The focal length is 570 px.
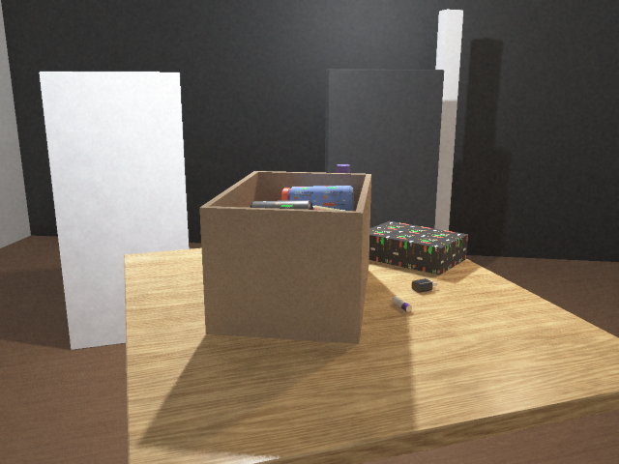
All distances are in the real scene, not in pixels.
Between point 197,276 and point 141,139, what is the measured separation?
136.3 cm

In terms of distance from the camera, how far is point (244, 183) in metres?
1.15

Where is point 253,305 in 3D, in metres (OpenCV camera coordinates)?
(-0.092, 0.122, 0.948)

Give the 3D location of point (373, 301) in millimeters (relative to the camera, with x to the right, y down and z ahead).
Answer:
(126, 135, 1121)

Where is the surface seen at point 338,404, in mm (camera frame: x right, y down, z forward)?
(38, 230, 764)

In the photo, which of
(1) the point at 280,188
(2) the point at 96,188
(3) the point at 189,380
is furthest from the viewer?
(2) the point at 96,188

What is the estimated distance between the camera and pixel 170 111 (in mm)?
2445

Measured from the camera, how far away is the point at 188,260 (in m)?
1.37

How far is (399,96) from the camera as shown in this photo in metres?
2.81

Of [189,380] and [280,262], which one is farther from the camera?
[280,262]

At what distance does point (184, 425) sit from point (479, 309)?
606 mm

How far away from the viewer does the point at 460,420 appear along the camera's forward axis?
0.73 meters

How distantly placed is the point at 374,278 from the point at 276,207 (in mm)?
333

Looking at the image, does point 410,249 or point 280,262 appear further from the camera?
point 410,249

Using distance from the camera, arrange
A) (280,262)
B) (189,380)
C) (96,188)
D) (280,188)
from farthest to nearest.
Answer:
1. (96,188)
2. (280,188)
3. (280,262)
4. (189,380)

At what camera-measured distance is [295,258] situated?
91.7cm

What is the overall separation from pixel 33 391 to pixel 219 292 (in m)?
1.66

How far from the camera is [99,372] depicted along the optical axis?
93.49 inches

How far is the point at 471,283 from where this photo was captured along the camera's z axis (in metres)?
1.22

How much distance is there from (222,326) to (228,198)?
0.760ft

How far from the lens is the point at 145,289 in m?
1.18

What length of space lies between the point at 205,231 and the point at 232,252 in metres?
0.06
